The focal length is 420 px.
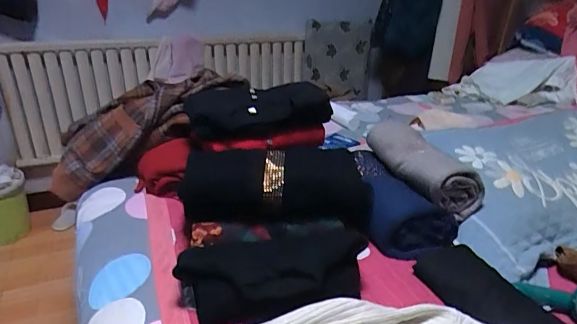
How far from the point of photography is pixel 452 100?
1.479 meters

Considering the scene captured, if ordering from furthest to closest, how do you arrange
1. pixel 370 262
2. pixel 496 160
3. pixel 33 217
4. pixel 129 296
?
1. pixel 33 217
2. pixel 496 160
3. pixel 370 262
4. pixel 129 296

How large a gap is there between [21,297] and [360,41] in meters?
1.864

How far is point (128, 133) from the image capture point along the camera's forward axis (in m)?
0.877

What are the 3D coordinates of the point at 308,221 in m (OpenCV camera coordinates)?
(0.033, 0.098, 0.694)

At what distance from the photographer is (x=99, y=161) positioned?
875mm

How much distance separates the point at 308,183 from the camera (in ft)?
2.325

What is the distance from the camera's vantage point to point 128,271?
0.645 metres

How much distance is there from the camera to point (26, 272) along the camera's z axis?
164.0cm

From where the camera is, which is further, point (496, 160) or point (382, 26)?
point (382, 26)

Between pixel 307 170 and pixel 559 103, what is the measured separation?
107.7 cm

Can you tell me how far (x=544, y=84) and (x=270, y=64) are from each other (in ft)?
4.626

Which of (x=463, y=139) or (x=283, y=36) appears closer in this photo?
(x=463, y=139)

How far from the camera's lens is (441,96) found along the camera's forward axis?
148.3 centimetres

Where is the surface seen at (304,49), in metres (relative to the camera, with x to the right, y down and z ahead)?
(0.083, -0.584, 2.188)

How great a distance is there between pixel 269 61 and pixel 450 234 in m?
1.770

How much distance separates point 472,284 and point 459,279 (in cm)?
2.0

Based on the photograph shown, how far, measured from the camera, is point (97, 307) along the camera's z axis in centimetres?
61.1

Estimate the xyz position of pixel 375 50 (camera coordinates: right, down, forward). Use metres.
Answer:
(0.456, -0.582, 2.212)

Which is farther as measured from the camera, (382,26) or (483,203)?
(382,26)

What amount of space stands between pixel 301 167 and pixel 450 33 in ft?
4.424

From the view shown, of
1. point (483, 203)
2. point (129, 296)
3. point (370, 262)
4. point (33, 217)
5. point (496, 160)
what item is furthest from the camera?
point (33, 217)

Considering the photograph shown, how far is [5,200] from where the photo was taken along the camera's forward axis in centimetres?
170.8
